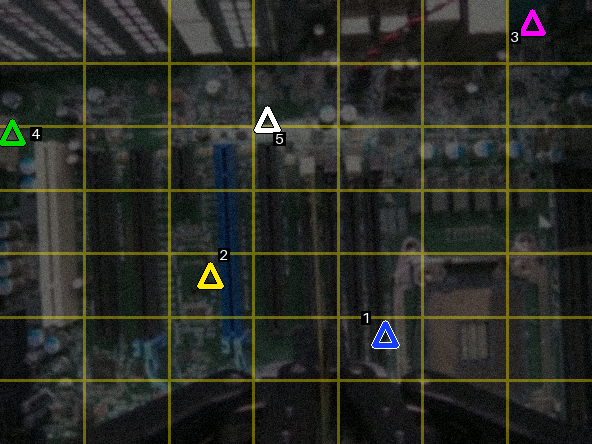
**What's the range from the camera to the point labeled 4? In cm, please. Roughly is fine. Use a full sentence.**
From where the picture was taken, the point labeled 4 is about 19 centimetres away.

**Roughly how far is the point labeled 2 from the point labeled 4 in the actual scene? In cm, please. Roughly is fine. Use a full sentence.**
The segment joining the point labeled 2 and the point labeled 4 has a length of 12 centimetres.

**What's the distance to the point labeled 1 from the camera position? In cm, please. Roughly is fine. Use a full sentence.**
The camera is separated from the point labeled 1 by 19 centimetres.

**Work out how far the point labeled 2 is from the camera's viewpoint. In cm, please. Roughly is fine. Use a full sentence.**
The photo places the point labeled 2 at a depth of 19 centimetres.

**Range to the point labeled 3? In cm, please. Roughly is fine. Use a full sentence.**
Looking through the camera, the point labeled 3 is about 19 centimetres away.

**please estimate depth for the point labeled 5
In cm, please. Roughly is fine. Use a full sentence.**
The point labeled 5 appears at a camera distance of 19 centimetres.

